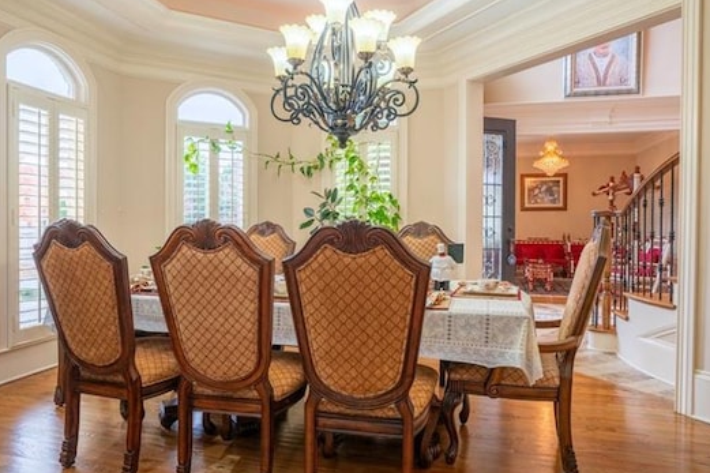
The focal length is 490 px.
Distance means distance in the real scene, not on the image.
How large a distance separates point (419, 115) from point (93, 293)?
143 inches

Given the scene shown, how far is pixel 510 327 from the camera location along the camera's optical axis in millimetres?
2022

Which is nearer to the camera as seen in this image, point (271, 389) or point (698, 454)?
point (271, 389)

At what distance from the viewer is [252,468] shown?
2.26m

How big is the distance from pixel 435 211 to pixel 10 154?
354 cm

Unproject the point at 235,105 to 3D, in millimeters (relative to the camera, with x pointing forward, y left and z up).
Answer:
(5074, 1237, 1350)

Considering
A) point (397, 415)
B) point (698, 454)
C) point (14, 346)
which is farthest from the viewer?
point (14, 346)

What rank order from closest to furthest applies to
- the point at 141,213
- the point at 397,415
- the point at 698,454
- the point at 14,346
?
the point at 397,415 → the point at 698,454 → the point at 14,346 → the point at 141,213

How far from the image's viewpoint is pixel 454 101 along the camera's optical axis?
4.72 metres

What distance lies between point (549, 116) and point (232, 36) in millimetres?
4892

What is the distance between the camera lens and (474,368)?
2.20 metres

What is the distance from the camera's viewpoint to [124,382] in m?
2.13

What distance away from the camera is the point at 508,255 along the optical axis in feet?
19.6

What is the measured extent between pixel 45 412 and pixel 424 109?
12.9ft

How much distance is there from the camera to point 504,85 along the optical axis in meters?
6.96

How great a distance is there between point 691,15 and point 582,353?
273cm

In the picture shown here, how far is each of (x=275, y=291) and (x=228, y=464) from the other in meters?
0.84

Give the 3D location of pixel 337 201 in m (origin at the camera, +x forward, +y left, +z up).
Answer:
(4.91, 0.18, 0.35)

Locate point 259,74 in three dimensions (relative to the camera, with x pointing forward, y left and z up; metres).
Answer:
(5.04, 0.98, 1.66)

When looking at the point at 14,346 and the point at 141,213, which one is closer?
the point at 14,346

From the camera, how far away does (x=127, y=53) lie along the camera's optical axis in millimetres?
4428

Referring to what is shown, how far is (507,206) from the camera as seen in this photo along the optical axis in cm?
595
